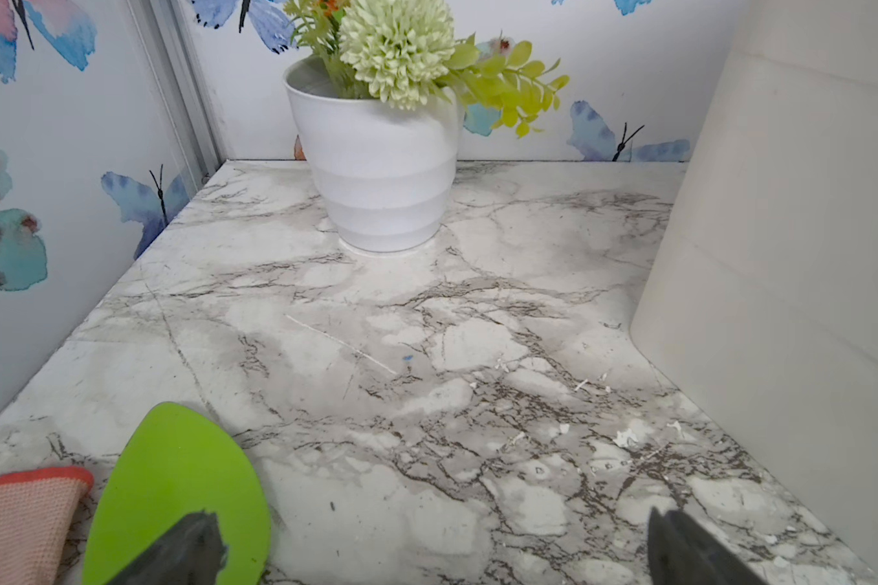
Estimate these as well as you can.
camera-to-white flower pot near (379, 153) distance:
28 cm
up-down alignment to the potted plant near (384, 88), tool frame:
Up: 7 cm
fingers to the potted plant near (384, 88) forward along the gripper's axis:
19 cm
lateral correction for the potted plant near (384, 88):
Left: 2 cm
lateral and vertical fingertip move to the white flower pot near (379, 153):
Left: 3 cm / up: 3 cm
